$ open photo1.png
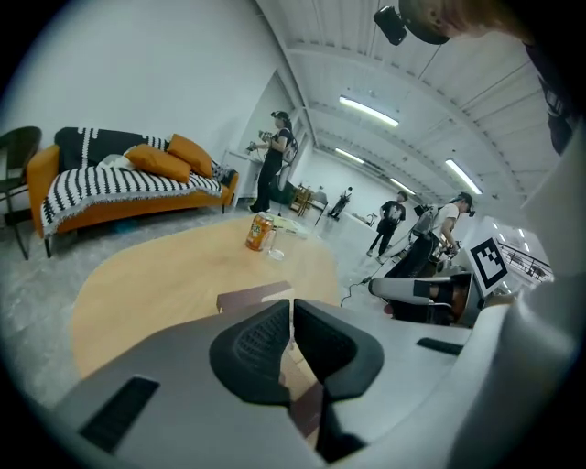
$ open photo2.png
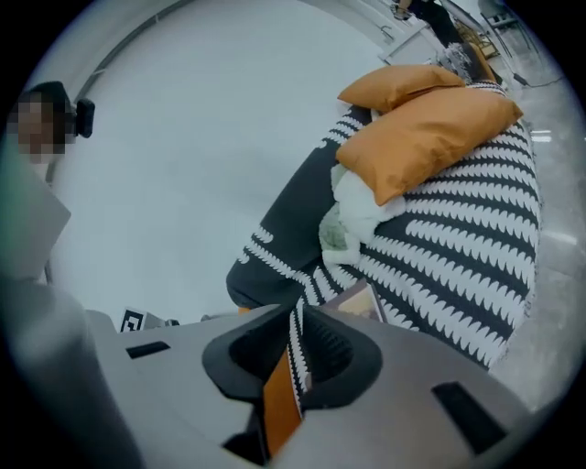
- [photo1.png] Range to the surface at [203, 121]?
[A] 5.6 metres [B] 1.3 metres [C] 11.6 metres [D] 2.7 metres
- [B] 1.3 metres
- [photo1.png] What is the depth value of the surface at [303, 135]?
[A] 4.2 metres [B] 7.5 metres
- [A] 4.2 metres
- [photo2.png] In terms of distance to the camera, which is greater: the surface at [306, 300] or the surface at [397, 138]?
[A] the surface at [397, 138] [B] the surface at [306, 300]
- [B] the surface at [306, 300]
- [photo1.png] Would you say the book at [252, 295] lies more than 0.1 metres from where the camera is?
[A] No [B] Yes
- [B] Yes
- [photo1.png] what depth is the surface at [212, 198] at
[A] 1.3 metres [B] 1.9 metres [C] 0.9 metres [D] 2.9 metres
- [A] 1.3 metres
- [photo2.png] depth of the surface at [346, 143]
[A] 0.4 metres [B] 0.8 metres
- [A] 0.4 metres
